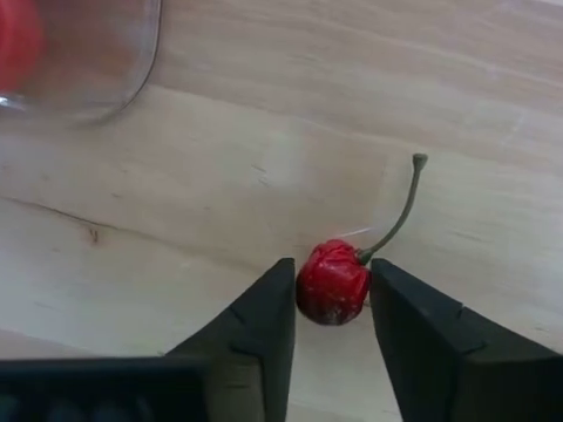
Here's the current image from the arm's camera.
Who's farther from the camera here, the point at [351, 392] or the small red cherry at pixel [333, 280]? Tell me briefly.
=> The point at [351, 392], it's more distant.
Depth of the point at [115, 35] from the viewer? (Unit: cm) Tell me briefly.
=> That's 11.4 cm.
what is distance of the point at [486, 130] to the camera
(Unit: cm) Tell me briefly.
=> Roughly 10.4 cm.
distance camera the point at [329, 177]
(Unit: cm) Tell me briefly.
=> It's about 11.2 cm away.
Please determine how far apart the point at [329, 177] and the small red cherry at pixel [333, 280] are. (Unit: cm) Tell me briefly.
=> 3.0 cm or so.
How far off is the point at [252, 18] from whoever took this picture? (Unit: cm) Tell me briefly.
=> Maybe 10.8 cm.
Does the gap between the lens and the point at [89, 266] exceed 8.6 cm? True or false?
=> true
